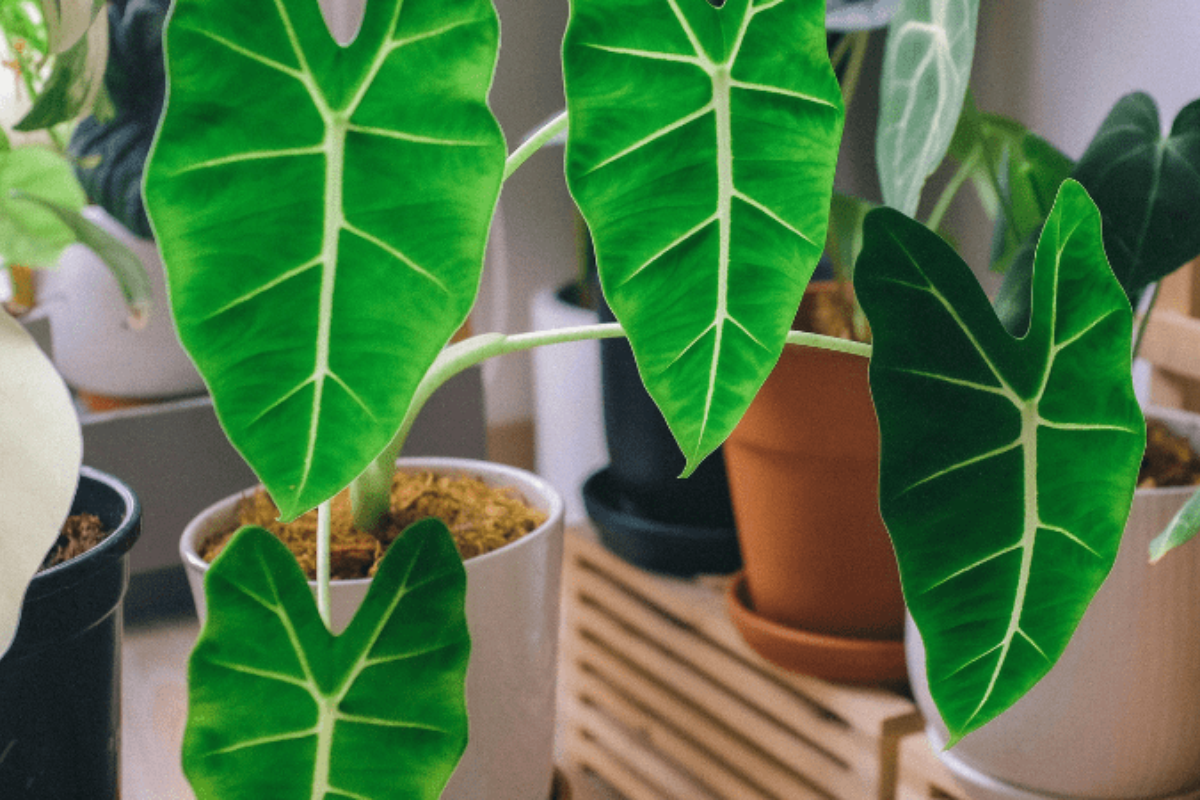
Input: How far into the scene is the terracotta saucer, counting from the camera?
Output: Around 38.1 inches.
